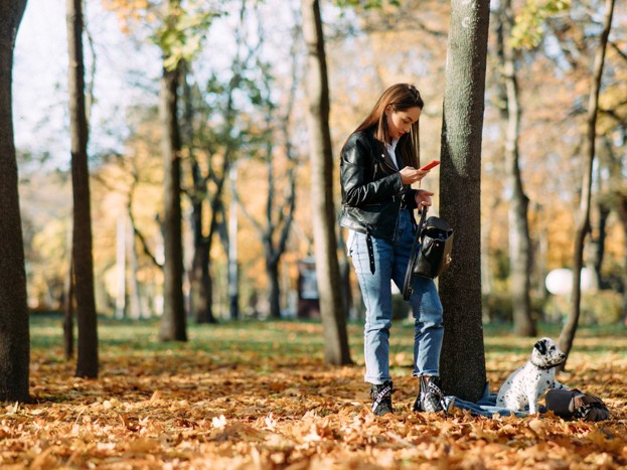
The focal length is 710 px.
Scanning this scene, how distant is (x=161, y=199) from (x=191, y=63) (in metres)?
15.7

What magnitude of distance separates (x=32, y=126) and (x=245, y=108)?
345 inches

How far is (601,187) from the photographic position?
26.4 meters

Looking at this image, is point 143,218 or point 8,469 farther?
point 143,218

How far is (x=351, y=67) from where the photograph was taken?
84.1ft

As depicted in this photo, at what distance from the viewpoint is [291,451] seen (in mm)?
3652

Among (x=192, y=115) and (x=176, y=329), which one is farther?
(x=192, y=115)

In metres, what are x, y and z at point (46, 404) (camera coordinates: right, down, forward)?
(-2.21, 1.40, 5.84)

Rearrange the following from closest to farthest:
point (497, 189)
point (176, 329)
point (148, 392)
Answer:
point (148, 392), point (176, 329), point (497, 189)

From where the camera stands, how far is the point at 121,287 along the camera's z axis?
40351 millimetres

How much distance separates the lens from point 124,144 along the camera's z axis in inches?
996

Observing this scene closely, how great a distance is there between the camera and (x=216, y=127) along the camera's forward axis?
2063cm

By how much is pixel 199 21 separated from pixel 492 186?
26755 millimetres

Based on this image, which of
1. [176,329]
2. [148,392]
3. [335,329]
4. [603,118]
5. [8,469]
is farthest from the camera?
[603,118]

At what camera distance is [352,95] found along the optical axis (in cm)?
2639

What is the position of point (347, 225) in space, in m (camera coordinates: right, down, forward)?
(0.23, -0.06, 4.70)

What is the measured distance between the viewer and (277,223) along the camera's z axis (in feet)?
99.3

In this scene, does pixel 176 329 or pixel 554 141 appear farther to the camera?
pixel 554 141

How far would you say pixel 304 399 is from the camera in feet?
19.8

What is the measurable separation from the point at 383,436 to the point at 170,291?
10.1 meters

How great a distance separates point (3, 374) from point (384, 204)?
3463mm

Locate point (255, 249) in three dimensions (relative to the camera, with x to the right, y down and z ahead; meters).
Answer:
(-3.85, 0.93, 46.52)

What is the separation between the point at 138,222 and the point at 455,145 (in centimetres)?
3717
